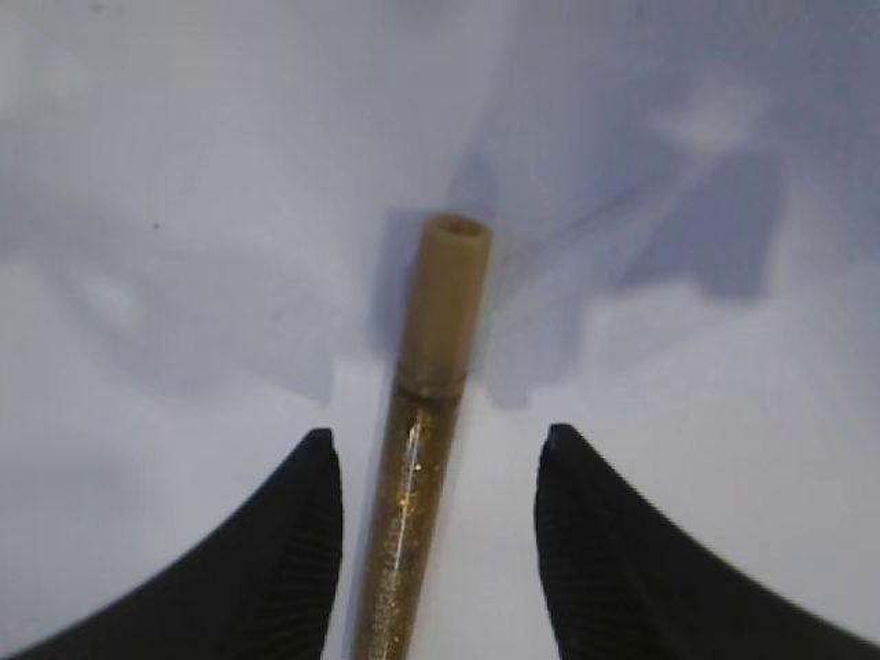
The displacement from the fingertips to the gold tube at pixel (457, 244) in the end-effector frame is 0.00 meters right, 0.03 meters up and 0.01 meters forward.
